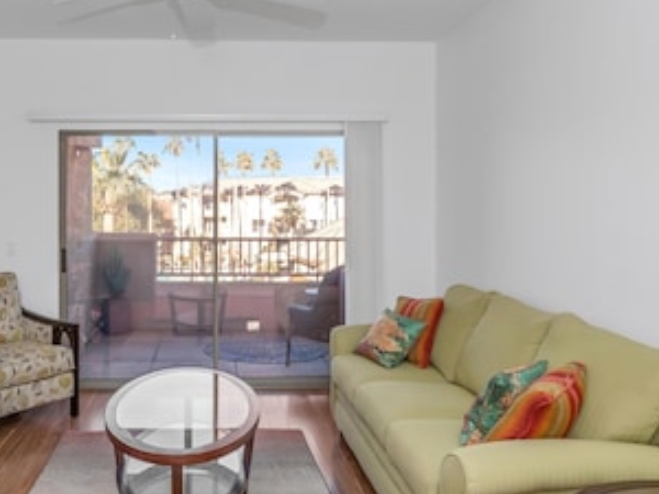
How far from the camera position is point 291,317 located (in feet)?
19.8

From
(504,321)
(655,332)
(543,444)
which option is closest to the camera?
(543,444)

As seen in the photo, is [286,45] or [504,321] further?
[286,45]

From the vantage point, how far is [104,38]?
17.5 ft

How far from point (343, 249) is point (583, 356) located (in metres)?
2.94

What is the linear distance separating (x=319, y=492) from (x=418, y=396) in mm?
677

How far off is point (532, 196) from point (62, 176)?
10.8 feet

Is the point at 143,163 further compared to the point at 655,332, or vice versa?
the point at 143,163

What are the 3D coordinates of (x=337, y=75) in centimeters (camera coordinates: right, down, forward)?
(4, -126, 575)

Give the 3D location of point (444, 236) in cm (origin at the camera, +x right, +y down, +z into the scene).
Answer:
(80, -8, 572)

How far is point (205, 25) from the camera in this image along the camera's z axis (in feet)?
16.6

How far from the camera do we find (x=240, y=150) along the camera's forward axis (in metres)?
5.83

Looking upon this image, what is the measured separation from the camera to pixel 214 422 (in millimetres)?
3472

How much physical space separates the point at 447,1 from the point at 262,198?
6.57 feet

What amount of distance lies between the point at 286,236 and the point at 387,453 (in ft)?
9.36

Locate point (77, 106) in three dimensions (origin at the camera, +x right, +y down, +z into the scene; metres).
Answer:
(-1.82, -1.02, 5.39)

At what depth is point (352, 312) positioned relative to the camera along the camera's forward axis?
5.87 meters

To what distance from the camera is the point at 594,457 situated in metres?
2.61

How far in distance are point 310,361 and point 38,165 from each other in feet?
8.40

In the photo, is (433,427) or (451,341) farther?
(451,341)

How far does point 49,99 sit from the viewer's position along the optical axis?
17.6ft

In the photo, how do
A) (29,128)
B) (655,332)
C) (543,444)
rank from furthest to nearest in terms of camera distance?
(29,128) > (655,332) > (543,444)

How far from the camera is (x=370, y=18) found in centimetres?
502
